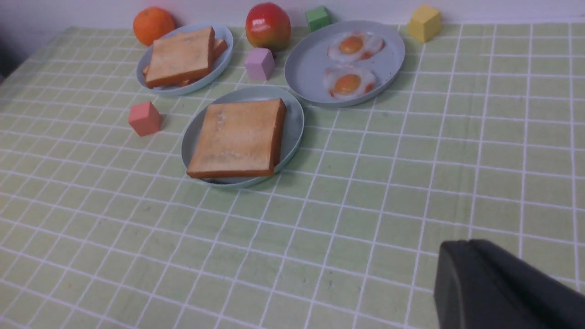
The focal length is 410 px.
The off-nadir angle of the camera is 41°.
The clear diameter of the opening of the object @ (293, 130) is 17.4 centimeters.
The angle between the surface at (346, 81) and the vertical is 84°.
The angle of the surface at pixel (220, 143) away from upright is 85°.
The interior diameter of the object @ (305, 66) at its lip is 17.7 centimeters.
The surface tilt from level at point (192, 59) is 2°.
